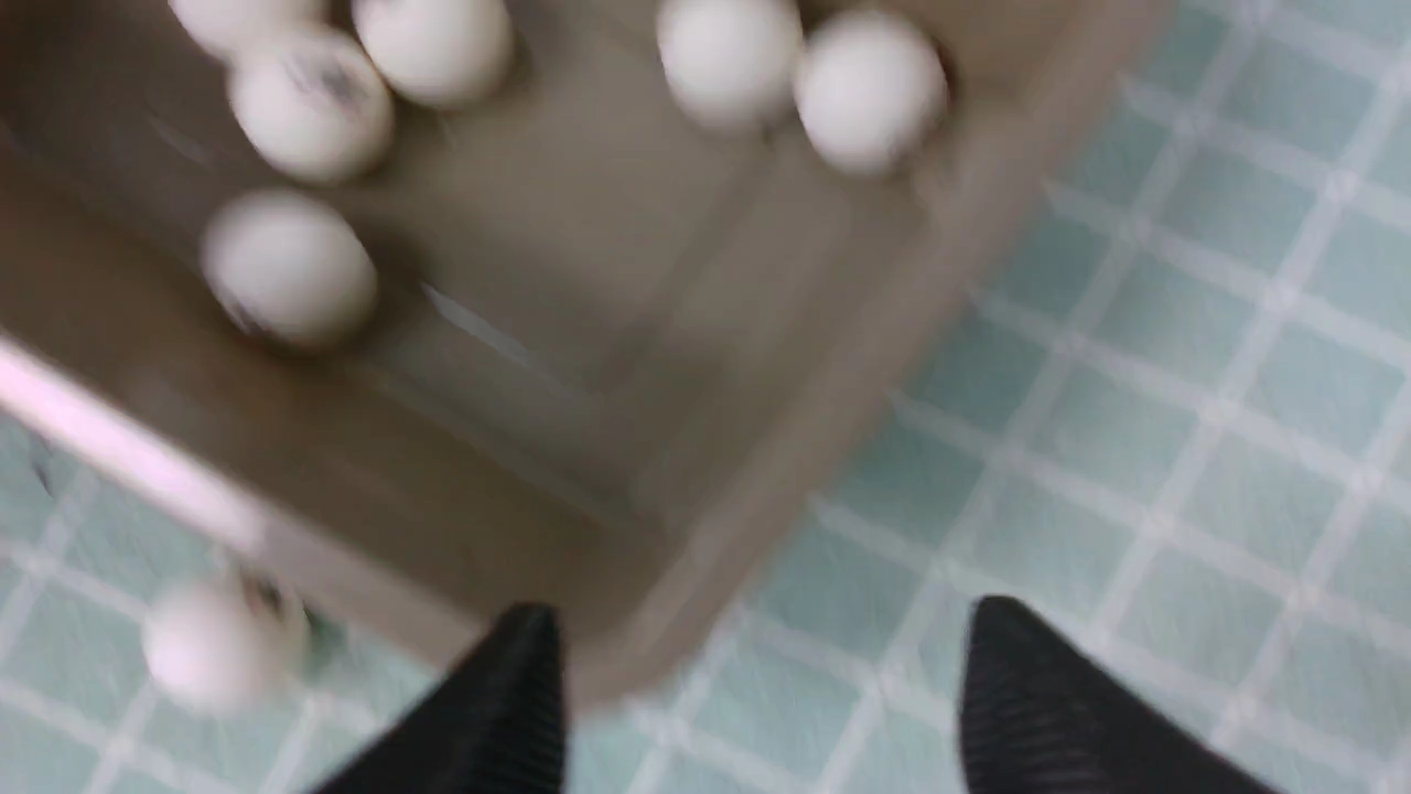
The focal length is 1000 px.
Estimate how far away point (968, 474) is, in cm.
29.9
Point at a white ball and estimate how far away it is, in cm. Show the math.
Location: (728, 40)
Endpoints: (664, 66), (794, 66)
Size in the image = 794 - 664 = 130 px
True size ≈ 3.6 cm
Depth = focal length * true size / size in the image = 1000 * 3.6 / 130 = 27.7 cm
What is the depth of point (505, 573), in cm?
23.5
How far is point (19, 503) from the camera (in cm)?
30.3
